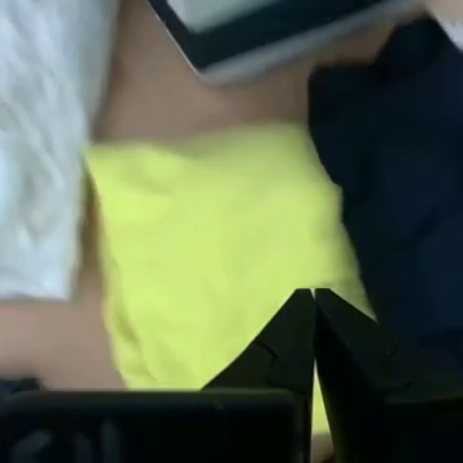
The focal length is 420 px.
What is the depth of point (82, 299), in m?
0.275
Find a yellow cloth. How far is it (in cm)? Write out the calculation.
Location: (224, 237)
Opposite edges: (105, 273), (347, 241)
Apparent size = √((347 − 105)² + (273 − 241)²) = 244 px
Real size ≈ 14.8 cm
Distance = focal length × real size / apparent size = 420 × 14.8 / 244 = 25.5 cm
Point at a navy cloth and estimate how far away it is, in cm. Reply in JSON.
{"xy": [413, 148], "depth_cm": 23.0}
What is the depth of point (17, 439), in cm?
3.5
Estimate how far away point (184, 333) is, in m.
0.236
